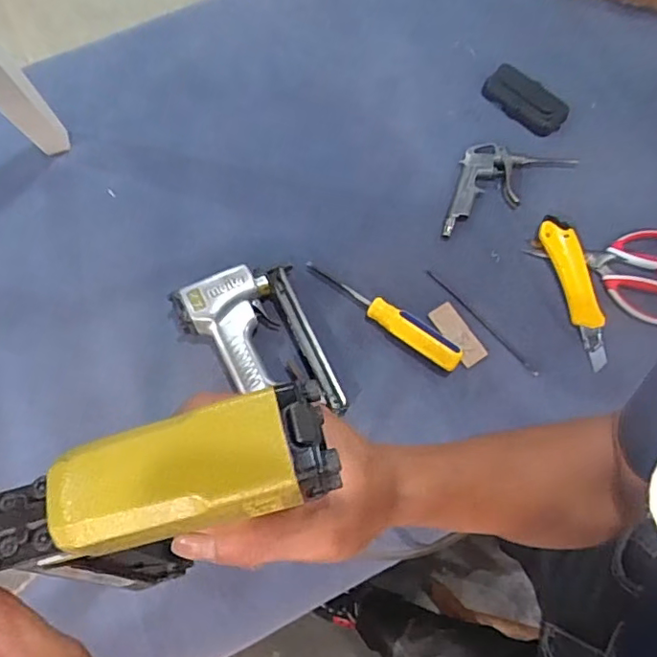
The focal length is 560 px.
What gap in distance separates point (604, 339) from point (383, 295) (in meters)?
0.250

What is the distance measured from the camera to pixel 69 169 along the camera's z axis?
27.54 inches

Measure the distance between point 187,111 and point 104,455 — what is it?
0.651 metres

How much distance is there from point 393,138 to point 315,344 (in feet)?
0.978

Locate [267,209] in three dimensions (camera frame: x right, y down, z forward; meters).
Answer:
(-0.074, -0.146, 0.680)

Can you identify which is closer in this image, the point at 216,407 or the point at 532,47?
the point at 216,407

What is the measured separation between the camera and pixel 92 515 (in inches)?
7.46

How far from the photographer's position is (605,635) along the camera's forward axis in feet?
1.765

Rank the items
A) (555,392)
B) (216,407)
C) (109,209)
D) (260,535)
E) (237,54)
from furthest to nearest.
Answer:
(237,54) > (109,209) > (555,392) > (260,535) > (216,407)

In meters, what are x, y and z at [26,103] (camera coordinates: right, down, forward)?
(-0.328, -0.244, 0.603)

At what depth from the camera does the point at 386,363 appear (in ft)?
2.026

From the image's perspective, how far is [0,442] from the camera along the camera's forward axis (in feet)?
1.917

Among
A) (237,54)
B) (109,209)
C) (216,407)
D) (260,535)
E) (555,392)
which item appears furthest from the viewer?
(237,54)

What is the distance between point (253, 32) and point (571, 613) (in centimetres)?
83.7

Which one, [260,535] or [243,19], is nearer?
[260,535]

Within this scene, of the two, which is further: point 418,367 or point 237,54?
point 237,54

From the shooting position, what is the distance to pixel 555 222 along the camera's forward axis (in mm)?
647

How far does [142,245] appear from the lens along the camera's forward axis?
0.670 metres

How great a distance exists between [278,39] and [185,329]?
446mm

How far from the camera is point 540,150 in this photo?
686mm

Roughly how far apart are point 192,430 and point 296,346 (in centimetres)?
42.3

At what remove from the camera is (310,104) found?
0.741 m

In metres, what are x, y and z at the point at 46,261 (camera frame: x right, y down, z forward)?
(-0.335, -0.079, 0.659)
